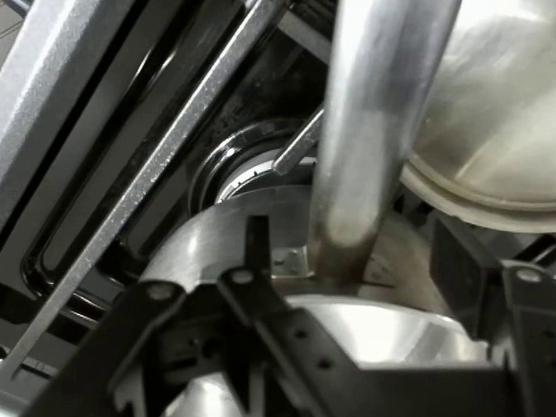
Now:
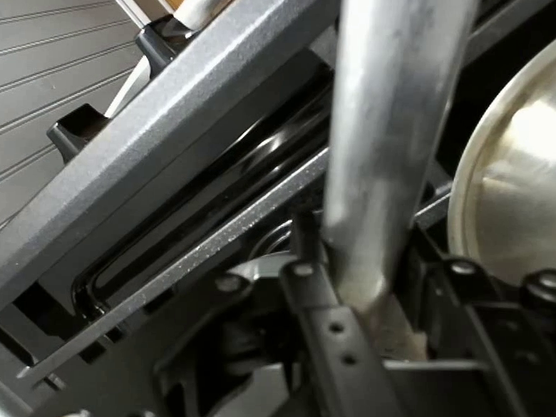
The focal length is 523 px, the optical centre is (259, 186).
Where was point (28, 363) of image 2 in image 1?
[0, 356]
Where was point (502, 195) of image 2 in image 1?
hidden
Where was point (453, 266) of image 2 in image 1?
on the gripper
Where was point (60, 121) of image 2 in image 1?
out of view
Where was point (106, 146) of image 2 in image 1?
out of view
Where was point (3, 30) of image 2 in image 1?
out of view
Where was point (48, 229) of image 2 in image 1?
out of view
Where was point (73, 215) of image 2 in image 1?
out of view
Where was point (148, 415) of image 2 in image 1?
on the gripper
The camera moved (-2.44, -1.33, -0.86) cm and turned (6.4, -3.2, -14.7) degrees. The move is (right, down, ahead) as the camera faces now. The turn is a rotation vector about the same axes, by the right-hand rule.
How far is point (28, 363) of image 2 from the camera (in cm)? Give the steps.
Same point in image 1: (0, 356)
Lens distortion: small
With the camera's turn undone = (0, 356) rotated by (-6.4, 3.2, 14.7) degrees = (-15, 347)
Disparity in x = -15 - 28 = -43 px
Pixels from centre = -15 - 259 = -274 px
Depth = (focal length * move right - pixels from centre * move ahead) / disparity = (523 * (-2.44) - (-274) * (-0.86)) / (-43) = (-1276.12 - 235.64) / (-43) = -1511.76 / (-43) = 35.2 cm
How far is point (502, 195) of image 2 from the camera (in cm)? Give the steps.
Same point in image 1: hidden, so can't triangulate
Depth: about 22.4 cm
